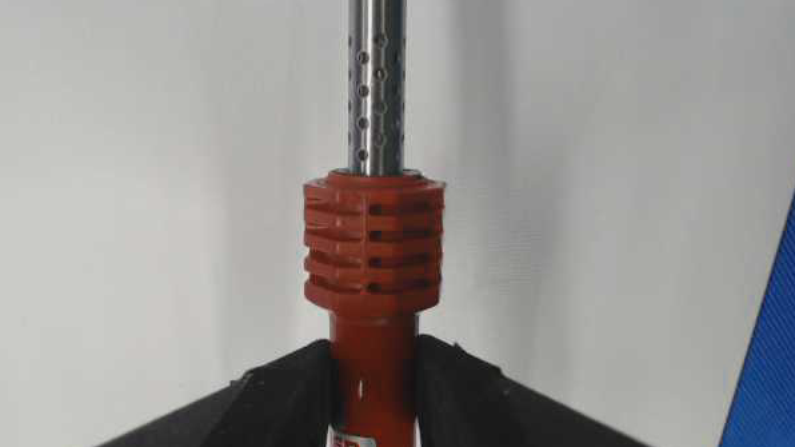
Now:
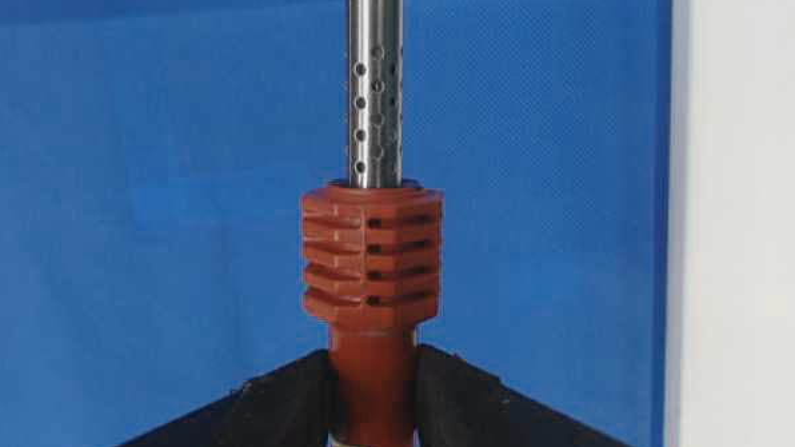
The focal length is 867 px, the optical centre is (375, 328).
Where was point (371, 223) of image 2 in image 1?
moved
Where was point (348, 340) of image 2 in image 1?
moved
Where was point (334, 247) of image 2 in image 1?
moved
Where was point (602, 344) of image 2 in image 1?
out of view
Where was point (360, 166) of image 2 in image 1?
moved
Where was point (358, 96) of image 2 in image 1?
moved
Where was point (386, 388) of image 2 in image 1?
moved
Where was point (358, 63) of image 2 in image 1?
moved
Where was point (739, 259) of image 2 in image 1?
[33, 409]
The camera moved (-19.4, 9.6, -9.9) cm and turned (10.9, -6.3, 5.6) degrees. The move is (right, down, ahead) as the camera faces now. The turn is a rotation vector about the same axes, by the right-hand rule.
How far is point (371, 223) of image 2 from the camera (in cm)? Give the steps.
Same point in image 1: it moved, so can't triangulate
Depth ≈ 14.5 cm
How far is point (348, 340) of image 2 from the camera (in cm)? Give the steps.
Same point in image 1: it moved, so can't triangulate
Depth ≈ 15.3 cm
